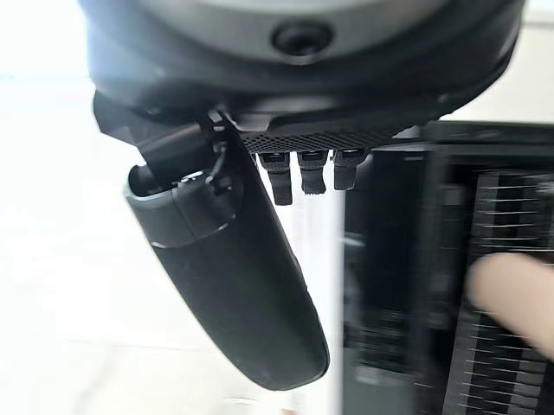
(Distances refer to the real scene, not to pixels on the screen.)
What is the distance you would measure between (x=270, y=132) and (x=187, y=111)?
0.074ft

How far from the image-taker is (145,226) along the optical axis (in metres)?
0.06

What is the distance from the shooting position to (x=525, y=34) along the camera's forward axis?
0.26 m

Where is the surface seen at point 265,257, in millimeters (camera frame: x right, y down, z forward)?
(-3, 11, 70)

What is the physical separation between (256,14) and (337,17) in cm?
1.3

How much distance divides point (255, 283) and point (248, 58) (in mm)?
52

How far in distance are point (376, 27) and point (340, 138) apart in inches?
1.30

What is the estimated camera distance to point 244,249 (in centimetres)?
6.6

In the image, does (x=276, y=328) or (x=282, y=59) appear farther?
(x=276, y=328)

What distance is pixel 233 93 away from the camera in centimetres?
5.2

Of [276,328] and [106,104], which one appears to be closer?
[106,104]

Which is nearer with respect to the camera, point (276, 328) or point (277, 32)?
point (277, 32)

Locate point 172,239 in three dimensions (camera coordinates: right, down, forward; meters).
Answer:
(-0.025, 0.006, 0.062)

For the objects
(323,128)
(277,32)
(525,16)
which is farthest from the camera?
(525,16)

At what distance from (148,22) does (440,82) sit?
2.10 inches

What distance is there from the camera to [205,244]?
2.49 inches

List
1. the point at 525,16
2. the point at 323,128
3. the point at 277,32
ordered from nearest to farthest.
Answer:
the point at 277,32 < the point at 323,128 < the point at 525,16

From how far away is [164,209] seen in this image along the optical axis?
0.190 feet

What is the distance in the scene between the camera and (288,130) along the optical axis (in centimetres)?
6.8

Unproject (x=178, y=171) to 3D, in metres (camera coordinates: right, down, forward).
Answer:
(-0.023, -0.010, 0.060)

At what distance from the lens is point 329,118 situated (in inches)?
2.36

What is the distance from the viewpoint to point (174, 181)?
61mm
